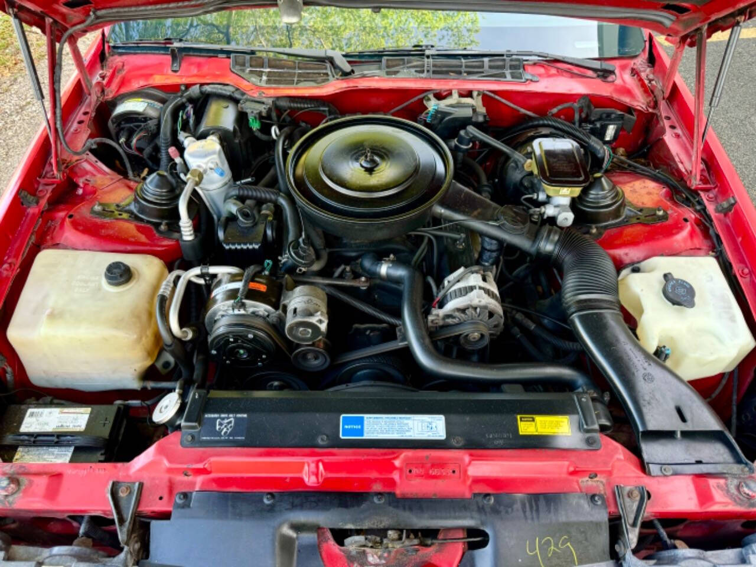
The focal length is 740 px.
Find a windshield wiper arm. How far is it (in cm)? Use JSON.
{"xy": [463, 52], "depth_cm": 201.2}
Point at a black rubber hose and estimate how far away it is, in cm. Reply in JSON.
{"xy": [453, 364], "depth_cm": 147.1}
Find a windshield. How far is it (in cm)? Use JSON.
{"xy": [393, 32], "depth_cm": 208.4}
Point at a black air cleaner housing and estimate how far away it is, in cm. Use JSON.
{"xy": [368, 176], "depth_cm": 153.6}
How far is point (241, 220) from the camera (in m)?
1.639
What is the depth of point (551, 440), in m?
1.387
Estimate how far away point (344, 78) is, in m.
1.941
